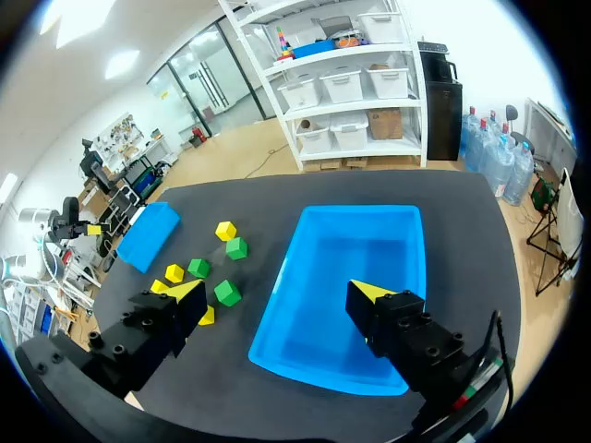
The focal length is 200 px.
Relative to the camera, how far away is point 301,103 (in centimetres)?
131.1

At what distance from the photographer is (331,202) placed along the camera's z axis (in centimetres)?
38.5

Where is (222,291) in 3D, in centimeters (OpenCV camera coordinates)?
(-10.4, 12.7, 29.9)

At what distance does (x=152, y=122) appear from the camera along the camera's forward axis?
3954 mm

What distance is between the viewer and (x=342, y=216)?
27.0cm

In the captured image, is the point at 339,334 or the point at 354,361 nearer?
the point at 354,361

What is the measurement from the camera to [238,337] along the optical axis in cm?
26.1

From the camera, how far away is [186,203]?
637 millimetres

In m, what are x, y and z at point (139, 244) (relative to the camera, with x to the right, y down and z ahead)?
(-0.405, 0.080, 0.436)

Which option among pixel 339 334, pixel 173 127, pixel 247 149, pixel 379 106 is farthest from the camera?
pixel 173 127

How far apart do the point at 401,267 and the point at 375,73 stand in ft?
4.16

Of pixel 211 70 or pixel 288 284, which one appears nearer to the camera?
pixel 288 284

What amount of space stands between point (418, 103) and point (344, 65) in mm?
746

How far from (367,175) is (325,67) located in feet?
5.12

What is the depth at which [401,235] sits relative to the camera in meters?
0.26

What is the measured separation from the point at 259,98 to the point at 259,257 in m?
3.60

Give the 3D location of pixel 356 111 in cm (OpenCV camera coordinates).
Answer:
(61.3, -88.1, 139.5)

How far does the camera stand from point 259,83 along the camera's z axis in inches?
112.86

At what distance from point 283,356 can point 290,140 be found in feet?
5.28

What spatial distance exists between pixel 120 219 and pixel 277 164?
2.98 metres

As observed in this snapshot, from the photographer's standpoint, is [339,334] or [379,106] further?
[379,106]

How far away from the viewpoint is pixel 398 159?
1390 mm

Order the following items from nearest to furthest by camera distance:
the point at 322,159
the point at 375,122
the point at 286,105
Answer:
1. the point at 375,122
2. the point at 286,105
3. the point at 322,159
